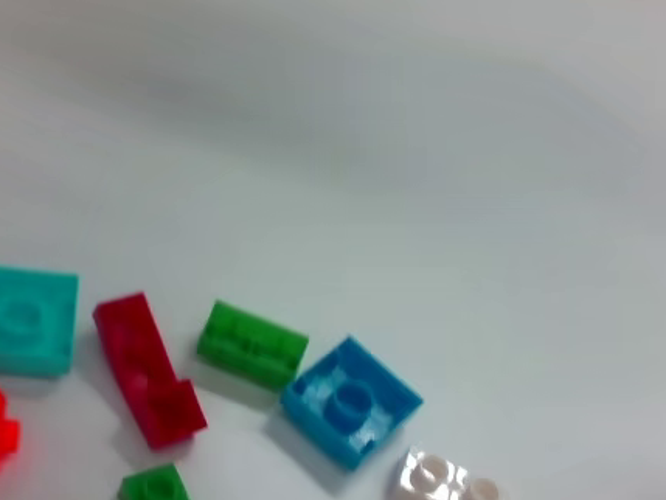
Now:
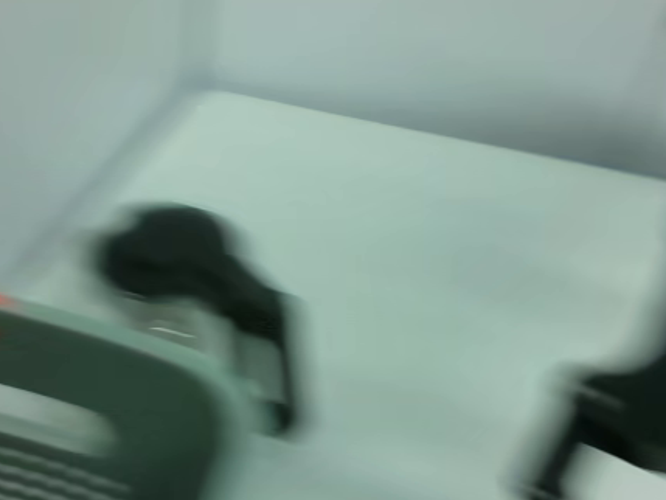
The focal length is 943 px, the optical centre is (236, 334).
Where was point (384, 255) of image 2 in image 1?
out of view
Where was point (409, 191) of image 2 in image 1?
out of view
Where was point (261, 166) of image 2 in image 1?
out of view
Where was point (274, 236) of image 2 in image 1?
out of view
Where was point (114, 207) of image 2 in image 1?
out of view
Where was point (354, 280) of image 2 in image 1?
out of view
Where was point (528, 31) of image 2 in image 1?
out of view
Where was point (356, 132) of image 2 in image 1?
out of view
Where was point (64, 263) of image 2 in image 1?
out of view
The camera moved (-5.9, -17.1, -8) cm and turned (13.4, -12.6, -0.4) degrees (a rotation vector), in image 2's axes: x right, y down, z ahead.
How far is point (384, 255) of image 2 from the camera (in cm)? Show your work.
In image 1: out of view, so can't triangulate
Estimated depth ≈ 68.9 cm
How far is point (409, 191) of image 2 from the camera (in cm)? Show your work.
In image 1: out of view, so can't triangulate
Estimated depth ≈ 75.2 cm
